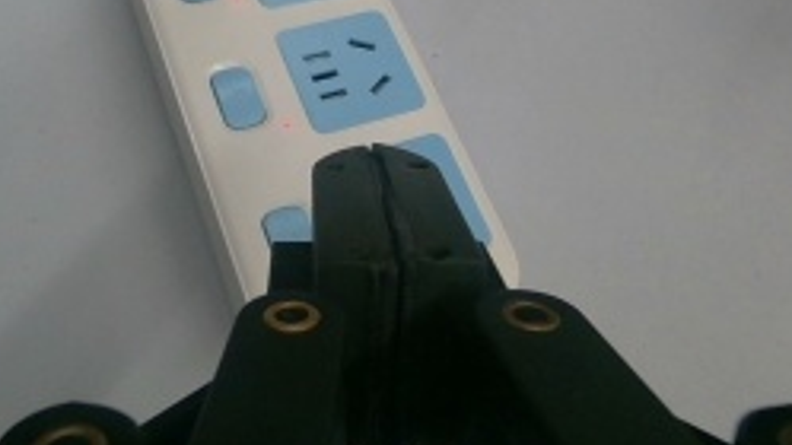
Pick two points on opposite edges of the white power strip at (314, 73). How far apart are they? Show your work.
Physical size: about 7.3 cm
Endpoints: (172, 123), (409, 41)
Size in pixels = sqrt((409 - 172)^2 + (123 - 41)^2) = 251 px
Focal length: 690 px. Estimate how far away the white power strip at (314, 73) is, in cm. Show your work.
Distance = focal length * physical size / size in pixels = 690 * 7.3 / 251 = 20.1 cm
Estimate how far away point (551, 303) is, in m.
0.074
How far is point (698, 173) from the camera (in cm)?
23.7
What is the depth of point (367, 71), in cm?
19.7
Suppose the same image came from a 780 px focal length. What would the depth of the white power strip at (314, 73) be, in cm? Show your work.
Distance = focal length * physical size / size in pixels = 780 * 7.3 / 251 = 22.7 cm
